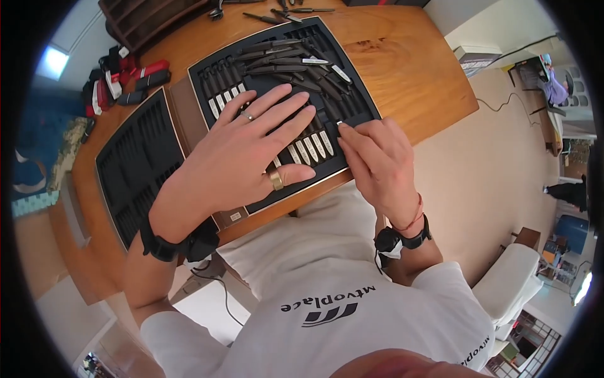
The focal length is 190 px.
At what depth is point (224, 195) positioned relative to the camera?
0.563ft

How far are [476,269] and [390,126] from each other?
1.910 metres

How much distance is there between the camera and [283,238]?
437 millimetres

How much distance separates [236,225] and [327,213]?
0.242m

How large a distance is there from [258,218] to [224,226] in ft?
0.177

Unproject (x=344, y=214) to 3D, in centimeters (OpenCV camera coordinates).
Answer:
(8.4, 6.0, 44.8)

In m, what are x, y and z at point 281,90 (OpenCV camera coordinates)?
(-0.033, -0.118, 0.210)

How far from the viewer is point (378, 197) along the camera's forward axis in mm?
219

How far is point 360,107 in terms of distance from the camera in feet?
0.832

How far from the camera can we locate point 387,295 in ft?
0.767

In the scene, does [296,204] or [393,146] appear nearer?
[393,146]

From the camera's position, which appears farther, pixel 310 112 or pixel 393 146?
pixel 310 112

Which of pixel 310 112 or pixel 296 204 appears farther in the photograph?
pixel 296 204

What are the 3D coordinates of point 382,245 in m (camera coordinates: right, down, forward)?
(0.116, 0.089, 0.280)

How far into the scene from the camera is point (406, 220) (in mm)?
236

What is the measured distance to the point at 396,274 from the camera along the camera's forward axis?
1.320 ft

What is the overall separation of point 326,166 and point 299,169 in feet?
0.176

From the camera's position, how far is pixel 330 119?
0.245 meters

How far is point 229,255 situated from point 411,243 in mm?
434

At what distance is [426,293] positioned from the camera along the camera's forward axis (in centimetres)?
21.5

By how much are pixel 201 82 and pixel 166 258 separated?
237 millimetres
